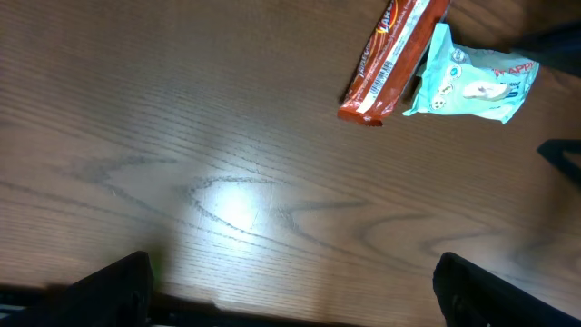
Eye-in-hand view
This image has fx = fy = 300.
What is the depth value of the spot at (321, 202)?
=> It's 0.34 m away.
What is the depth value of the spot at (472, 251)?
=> It's 0.40 m away.
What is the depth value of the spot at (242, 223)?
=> It's 0.34 m away.
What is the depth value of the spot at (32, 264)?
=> It's 0.33 m away.
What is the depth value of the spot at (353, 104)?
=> It's 0.28 m away.
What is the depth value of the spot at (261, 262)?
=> It's 0.37 m away.
